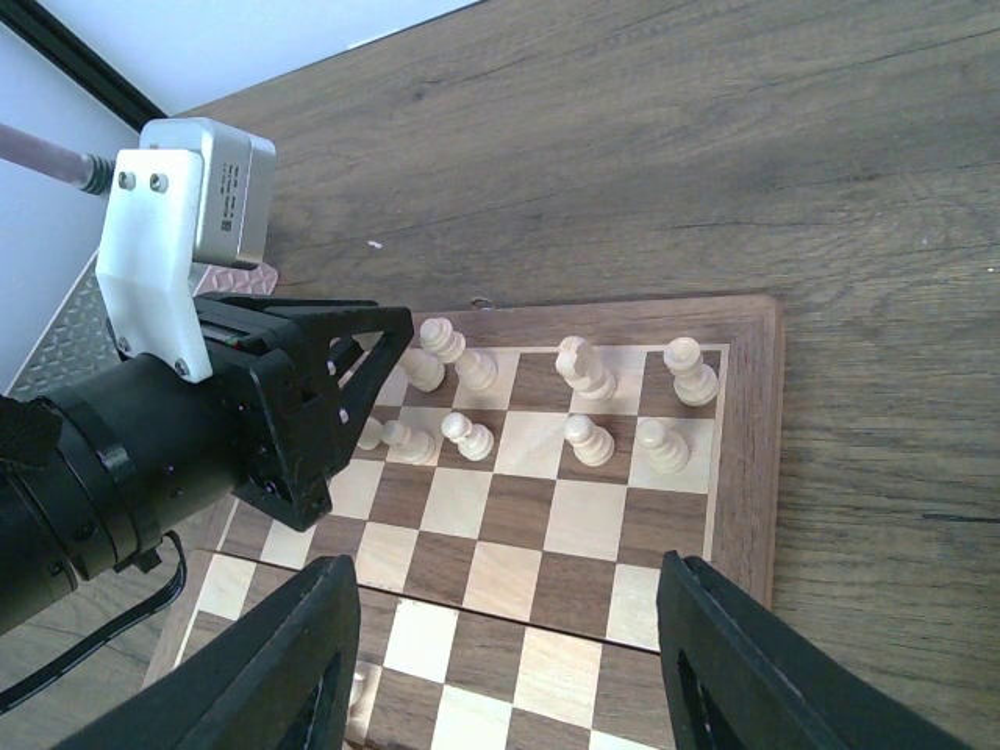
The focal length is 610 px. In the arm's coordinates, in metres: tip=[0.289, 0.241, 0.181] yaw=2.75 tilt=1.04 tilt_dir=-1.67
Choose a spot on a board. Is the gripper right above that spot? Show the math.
Board: pixel (528, 542)
Going straight down, the gripper lands at: (709, 674)
Offset right in the picture ~ -0.059 m
Offset up in the picture ~ 0.049 m
Picture right, in the arm's axes = (cos(yaw), sin(yaw)) = (cos(2.75), sin(2.75)) = (-0.924, 0.382)
Picture up, in the arm's axes = (-sin(yaw), cos(yaw)) = (-0.382, -0.924)
Move = offset right * picture right + offset up * picture up = -0.059 * (-0.924, 0.382) + 0.049 * (-0.382, -0.924) = (0.036, -0.068) m
New position = tip + move = (0.289, 0.241) + (0.036, -0.068) = (0.325, 0.173) m
Distance to move = sqrt(0.036**2 + (-0.068)**2) = 0.077 m
Lined up (within 0.02 m)? 0.077 >= 0.02, so no
